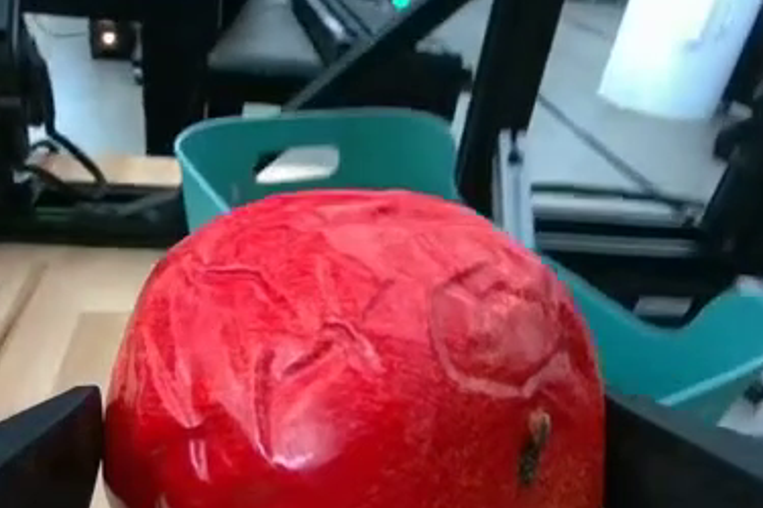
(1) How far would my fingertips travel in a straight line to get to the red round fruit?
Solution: About 3.3 centimeters from the red round fruit.
